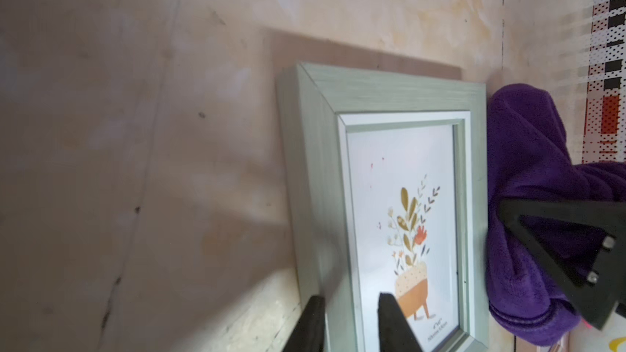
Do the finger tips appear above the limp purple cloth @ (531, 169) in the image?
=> No
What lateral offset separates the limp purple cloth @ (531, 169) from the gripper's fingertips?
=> Right: 5.2 inches
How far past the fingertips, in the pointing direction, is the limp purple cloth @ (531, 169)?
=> 3.8 inches
